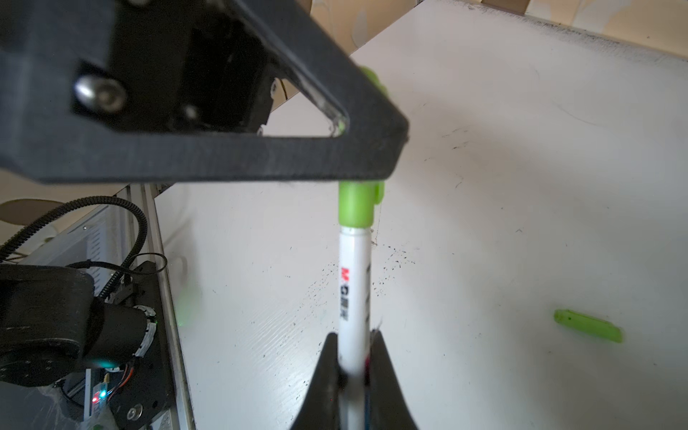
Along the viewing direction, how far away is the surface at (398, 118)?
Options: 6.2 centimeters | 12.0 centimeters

6.2 centimeters

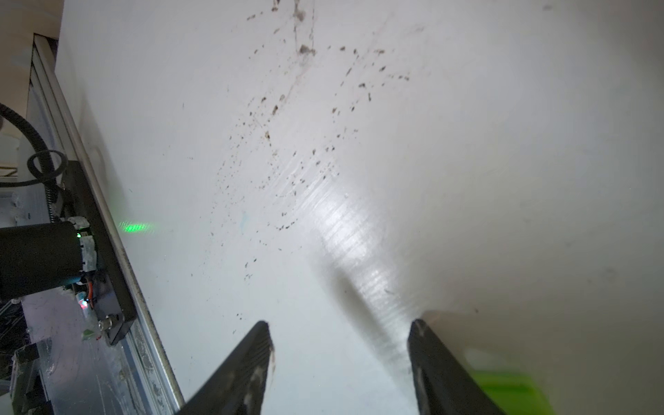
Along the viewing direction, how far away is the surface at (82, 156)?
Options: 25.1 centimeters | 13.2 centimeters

25.1 centimeters

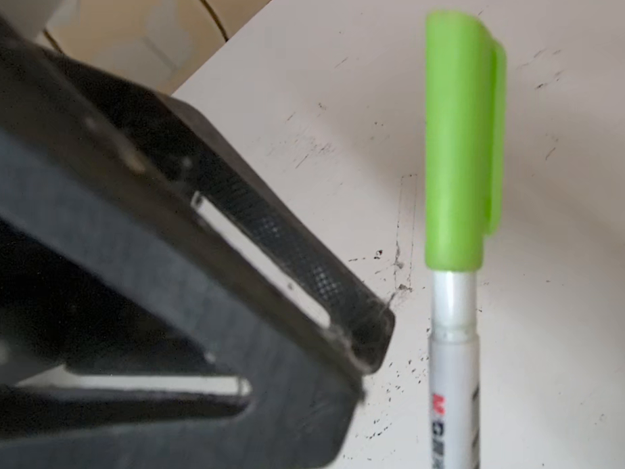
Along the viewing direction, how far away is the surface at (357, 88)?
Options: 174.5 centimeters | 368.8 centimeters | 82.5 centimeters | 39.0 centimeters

39.0 centimeters

